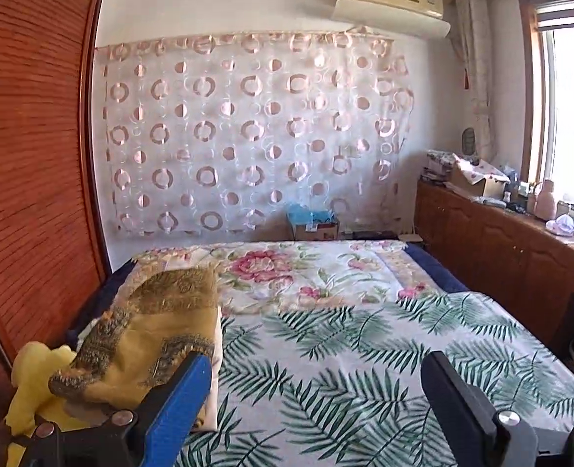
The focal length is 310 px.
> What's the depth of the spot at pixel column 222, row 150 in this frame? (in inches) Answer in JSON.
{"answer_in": 75.8}
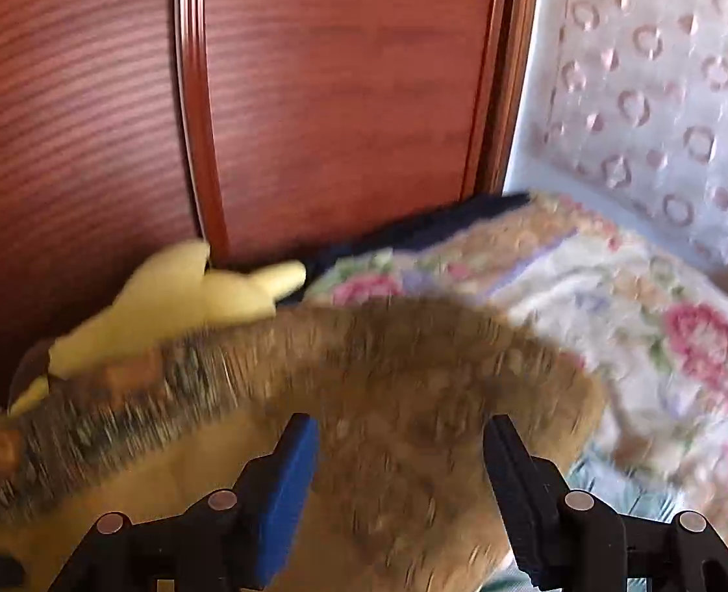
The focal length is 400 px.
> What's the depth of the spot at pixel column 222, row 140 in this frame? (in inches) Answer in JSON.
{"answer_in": 24.0}
